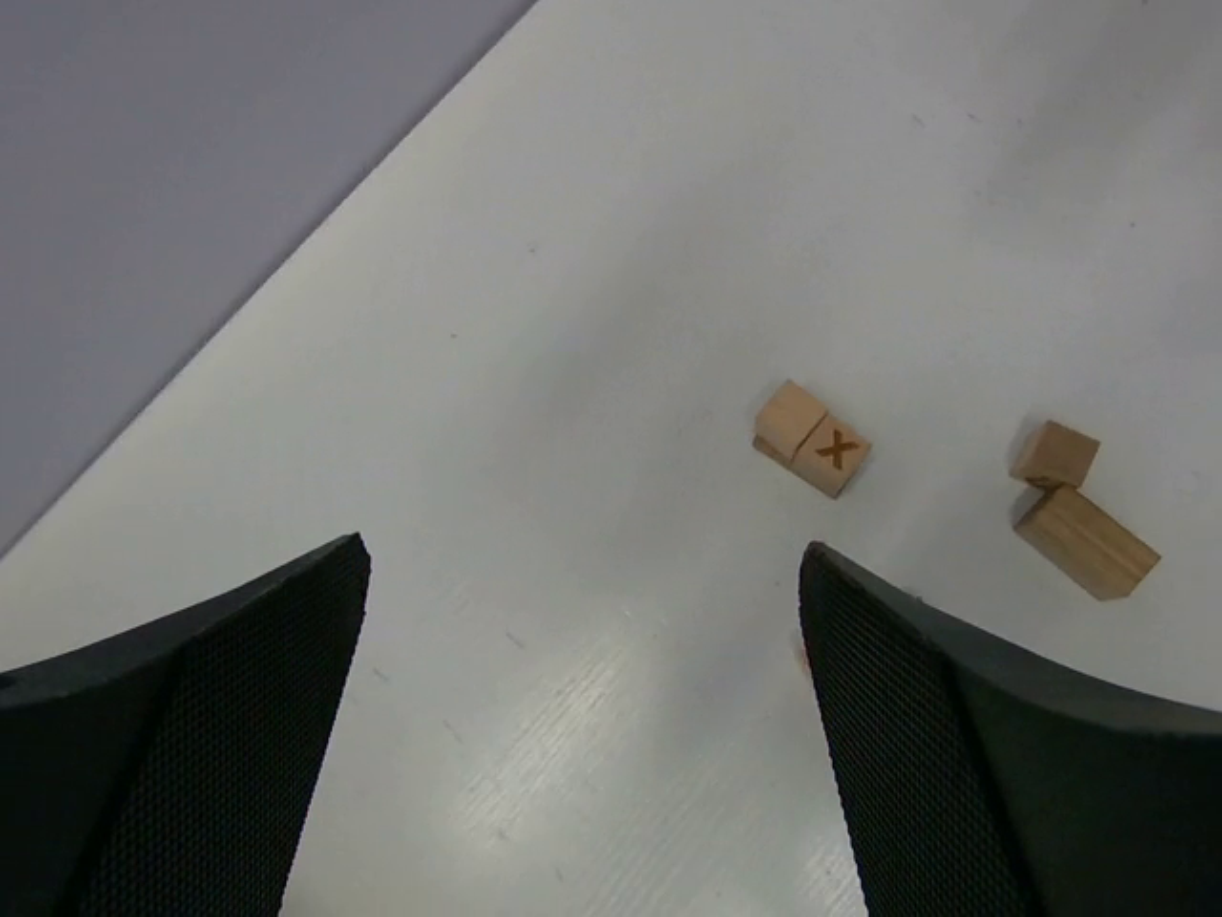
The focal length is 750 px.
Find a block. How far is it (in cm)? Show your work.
Position in the image: (1096, 553)
Edge pixels: (1063, 572), (1109, 516)
Size in the image = √((1109 - 1063)² + (572 - 516)²) = 72 px
True size ≈ 3.9 cm
Distance = focal length · true size / size in the image = 750 · 3.9 / 72 = 40.6 cm
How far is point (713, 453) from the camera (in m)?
0.47
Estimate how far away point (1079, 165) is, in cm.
48.3
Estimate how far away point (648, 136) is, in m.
0.54
